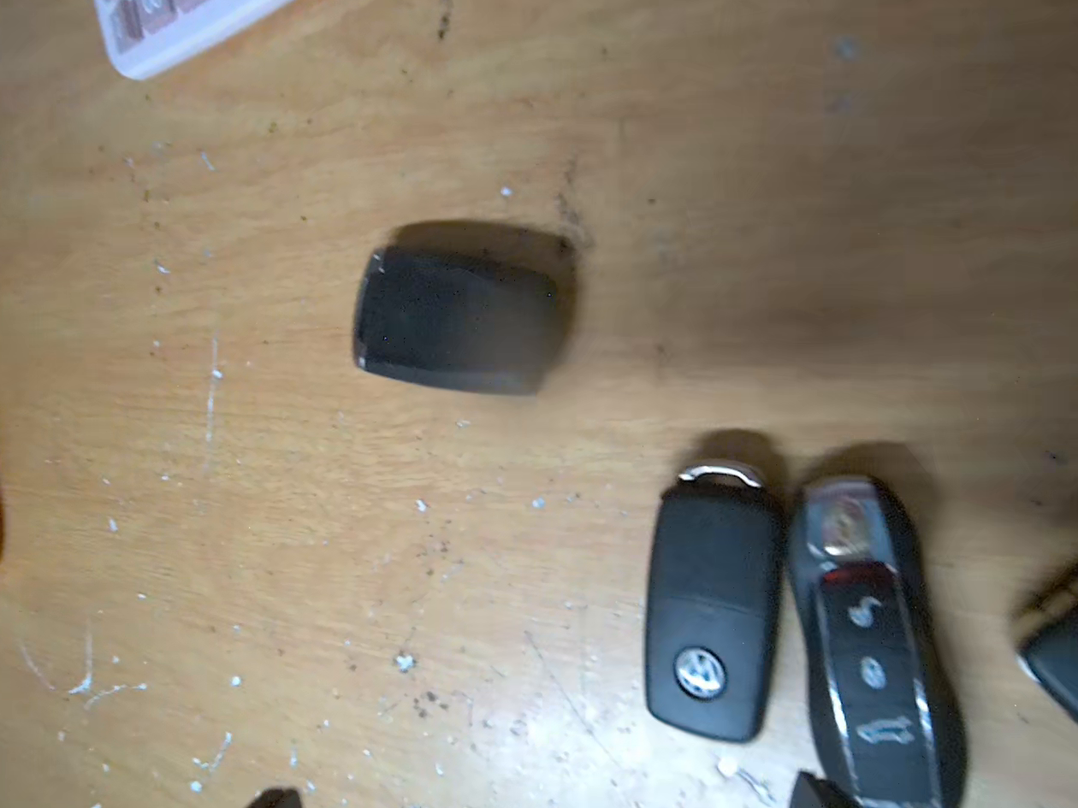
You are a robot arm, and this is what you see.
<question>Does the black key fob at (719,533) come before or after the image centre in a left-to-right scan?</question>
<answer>after</answer>
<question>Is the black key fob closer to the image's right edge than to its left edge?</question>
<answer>yes</answer>
